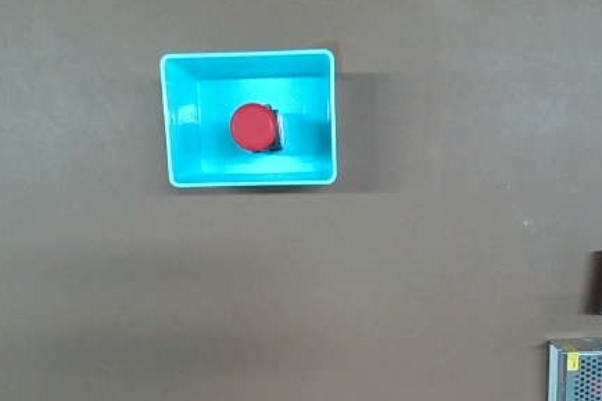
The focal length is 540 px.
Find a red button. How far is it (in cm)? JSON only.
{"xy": [253, 124], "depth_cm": 44.0}
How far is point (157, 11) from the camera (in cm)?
49.8
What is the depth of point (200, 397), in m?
0.575
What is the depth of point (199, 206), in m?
0.534
